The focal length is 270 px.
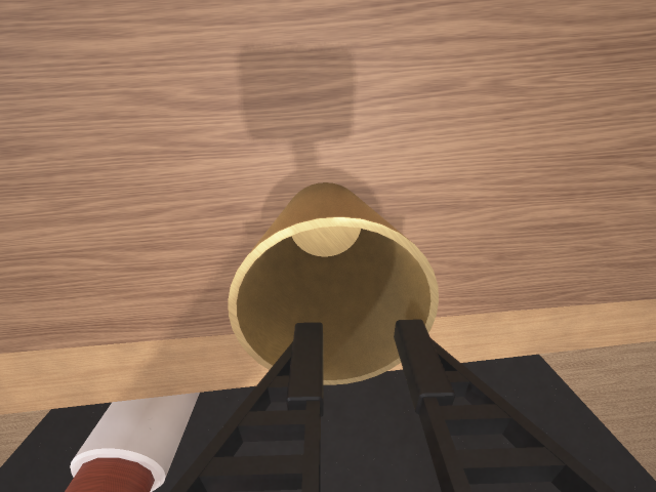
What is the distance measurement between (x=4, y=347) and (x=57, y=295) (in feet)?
0.264

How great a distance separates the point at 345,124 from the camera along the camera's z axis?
0.161 metres

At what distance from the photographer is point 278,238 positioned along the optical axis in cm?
8.8

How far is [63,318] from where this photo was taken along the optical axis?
213mm

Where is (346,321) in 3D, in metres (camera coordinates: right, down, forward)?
(0.010, 0.040, 0.145)

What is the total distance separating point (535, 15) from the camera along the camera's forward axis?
14.2 centimetres

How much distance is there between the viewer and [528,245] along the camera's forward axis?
20.4cm

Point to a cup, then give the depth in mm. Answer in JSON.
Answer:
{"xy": [331, 285], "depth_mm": 170}

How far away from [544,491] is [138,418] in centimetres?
60.3

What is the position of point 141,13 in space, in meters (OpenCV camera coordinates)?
(-0.091, -0.114, 0.134)

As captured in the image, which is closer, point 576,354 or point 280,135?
point 280,135

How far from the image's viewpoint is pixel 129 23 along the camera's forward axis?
0.445 feet

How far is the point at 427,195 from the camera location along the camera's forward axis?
18.2 cm

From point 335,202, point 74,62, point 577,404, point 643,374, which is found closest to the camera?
point 335,202

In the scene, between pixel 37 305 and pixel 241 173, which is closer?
pixel 241 173

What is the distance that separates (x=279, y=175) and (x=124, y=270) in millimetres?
133

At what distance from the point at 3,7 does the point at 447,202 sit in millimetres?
256

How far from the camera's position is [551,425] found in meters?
0.520
